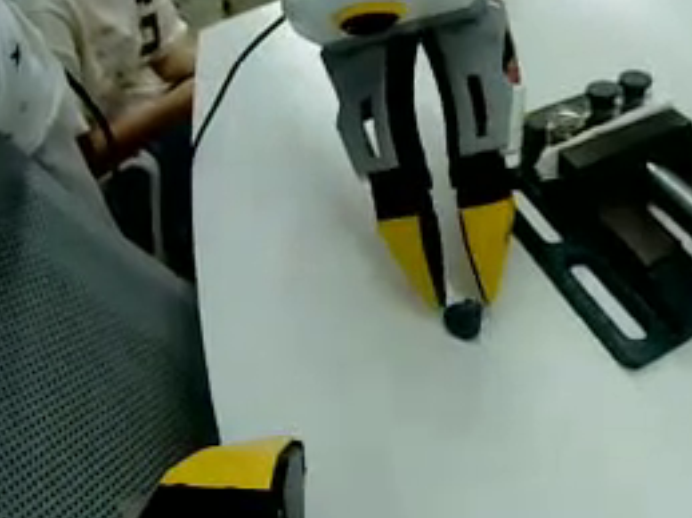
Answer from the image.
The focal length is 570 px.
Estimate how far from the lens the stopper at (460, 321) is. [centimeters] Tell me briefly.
The camera is 26.0 centimeters from the stopper at (460, 321).

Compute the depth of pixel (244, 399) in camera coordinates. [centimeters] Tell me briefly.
Approximately 27.9 centimeters.

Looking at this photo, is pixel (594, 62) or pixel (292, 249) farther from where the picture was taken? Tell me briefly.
It would be pixel (594, 62).

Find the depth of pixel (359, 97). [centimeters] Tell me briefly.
It's about 25.9 centimeters away.

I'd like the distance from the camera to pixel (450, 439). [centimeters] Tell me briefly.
It's roughly 23.2 centimeters from the lens.

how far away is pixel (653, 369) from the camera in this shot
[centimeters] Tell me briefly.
21.8 centimeters from the camera.

